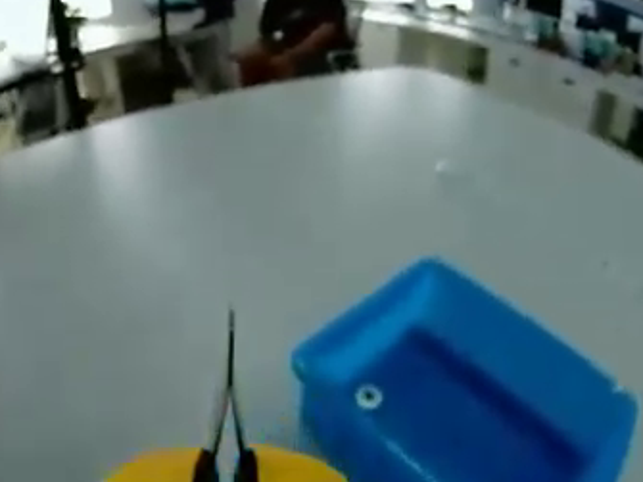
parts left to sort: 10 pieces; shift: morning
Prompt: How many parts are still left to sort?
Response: 10 pieces

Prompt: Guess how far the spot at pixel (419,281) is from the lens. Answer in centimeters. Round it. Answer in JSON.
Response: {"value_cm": 25}

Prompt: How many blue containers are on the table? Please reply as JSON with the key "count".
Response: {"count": 1}

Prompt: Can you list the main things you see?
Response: Table, blue bin, small ring, tweezer-like tips, yellow object, seated person

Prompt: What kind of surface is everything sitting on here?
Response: It is a smooth, pale tabletop in what looks like a workroom.

